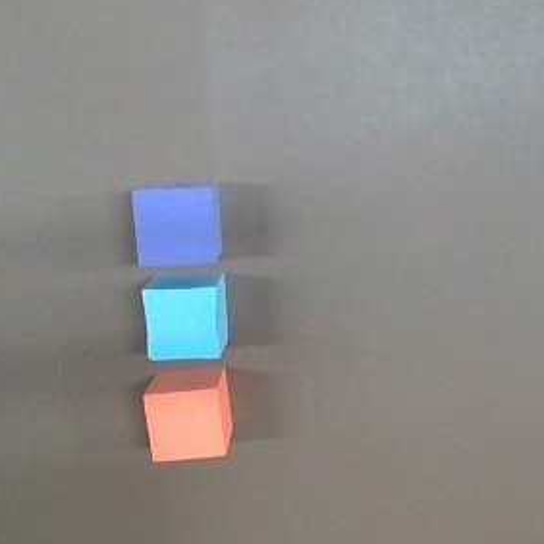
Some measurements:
Toward the orange block @ (190, 425), the blue block @ (186, 303) must move in the image in this vertical direction: down.
To be horizontally centred in the photo, the orange block @ (190, 425) would need to move right.
